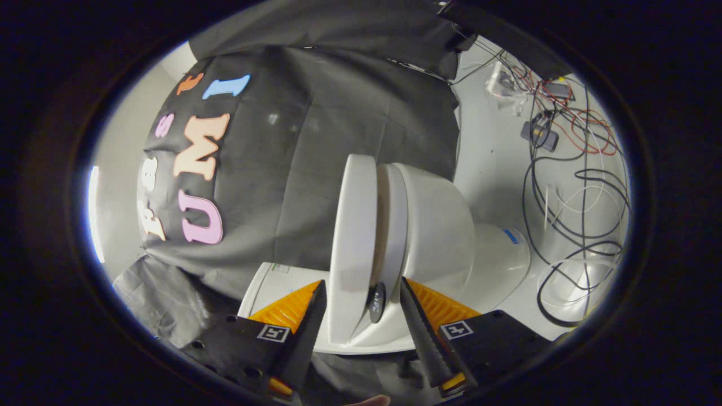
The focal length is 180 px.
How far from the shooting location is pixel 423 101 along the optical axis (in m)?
0.662

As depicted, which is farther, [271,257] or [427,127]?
[271,257]

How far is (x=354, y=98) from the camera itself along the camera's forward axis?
0.656 metres

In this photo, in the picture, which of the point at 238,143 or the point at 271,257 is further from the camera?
the point at 271,257

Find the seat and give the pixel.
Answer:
(395, 214)

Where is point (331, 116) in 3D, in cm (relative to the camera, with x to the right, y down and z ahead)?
(-14.5, -45.1, 67.1)

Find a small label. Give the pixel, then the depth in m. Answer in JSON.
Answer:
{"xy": [280, 268], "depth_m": 0.546}

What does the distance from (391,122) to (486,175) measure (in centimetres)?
44.5

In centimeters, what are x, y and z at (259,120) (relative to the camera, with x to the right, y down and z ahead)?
(-46.5, -45.0, 61.4)

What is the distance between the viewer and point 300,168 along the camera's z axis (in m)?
0.697

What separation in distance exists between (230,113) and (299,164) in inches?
18.98

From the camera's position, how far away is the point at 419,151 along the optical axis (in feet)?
2.288

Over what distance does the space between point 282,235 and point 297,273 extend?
0.860 ft

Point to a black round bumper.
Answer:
(377, 301)

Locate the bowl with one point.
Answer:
(443,225)

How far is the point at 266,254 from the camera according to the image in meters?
0.741

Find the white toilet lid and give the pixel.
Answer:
(352,225)

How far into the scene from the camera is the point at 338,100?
2.153 feet

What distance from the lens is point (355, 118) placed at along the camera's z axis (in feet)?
2.218

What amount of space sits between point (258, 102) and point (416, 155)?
76.3 centimetres

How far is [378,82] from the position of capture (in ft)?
2.078
